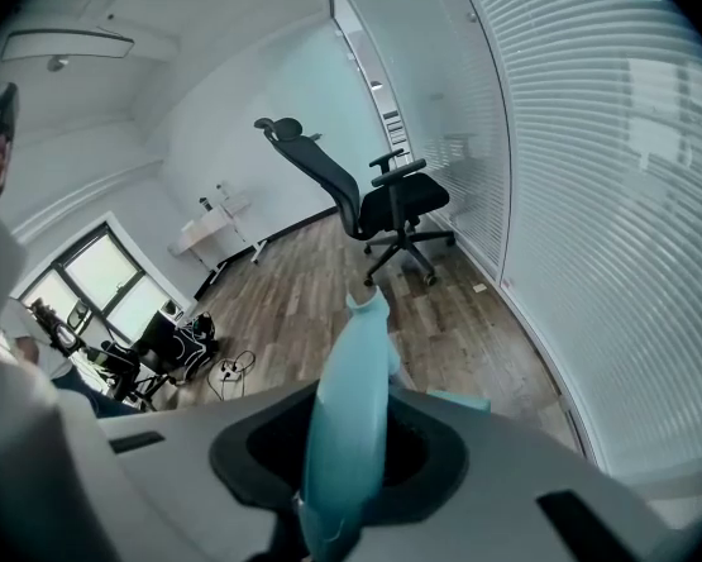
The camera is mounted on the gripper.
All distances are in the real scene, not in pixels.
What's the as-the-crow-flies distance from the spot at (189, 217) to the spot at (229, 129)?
1.558 m
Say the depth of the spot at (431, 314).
0.905 m
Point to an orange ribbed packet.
I can't spot any orange ribbed packet.
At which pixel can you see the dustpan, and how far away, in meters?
I can't find the dustpan in this picture.
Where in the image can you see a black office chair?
(380, 205)
